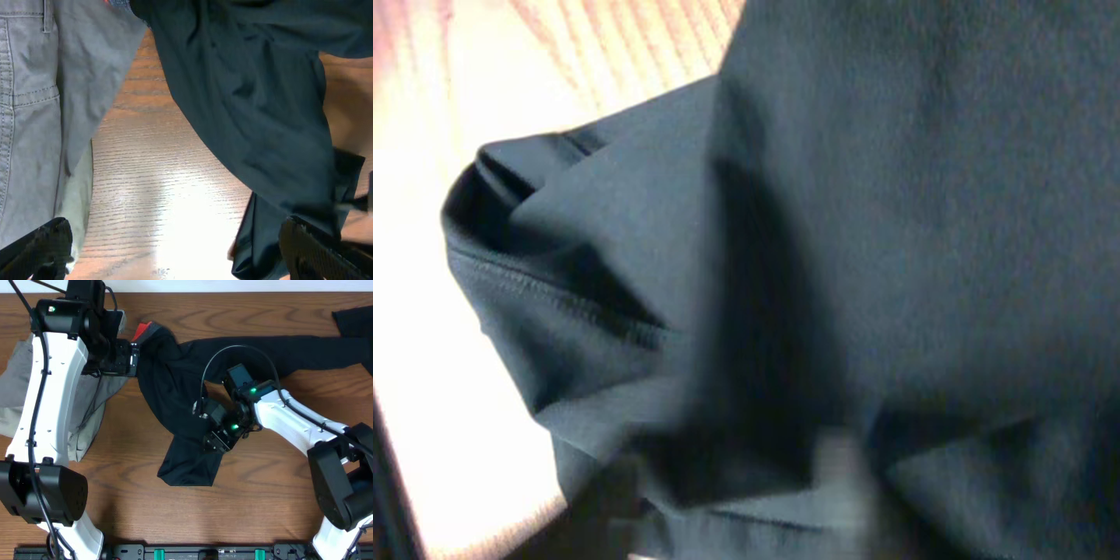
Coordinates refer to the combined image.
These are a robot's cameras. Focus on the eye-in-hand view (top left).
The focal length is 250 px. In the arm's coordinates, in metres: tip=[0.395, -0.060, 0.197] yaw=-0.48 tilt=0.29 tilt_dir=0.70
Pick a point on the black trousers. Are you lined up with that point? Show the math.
Black trousers: pixel (253, 101)
Where the gripper would land: (155, 136)
Gap right in the image ≈ 0.111 m
Gap up in the image ≈ 0.042 m
Image right, in the arm's axes = (cos(yaw), sin(yaw)) = (cos(-0.48), sin(-0.48)) = (0.887, -0.462)
Image up, in the arm's axes = (-sin(yaw), cos(yaw)) = (0.462, 0.887)
Move = gap right · image right + gap up · image up = 0.111 · (0.887, -0.462) + 0.042 · (0.462, 0.887) = (0.118, -0.014) m
Target = tip + move = (0.395, -0.060) + (0.118, -0.014) = (0.513, -0.074) m
Distance to move = √(0.118² + (-0.014)²) = 0.119 m
Lined up (within 0.02 m)? 0.119 ≥ 0.02, so no
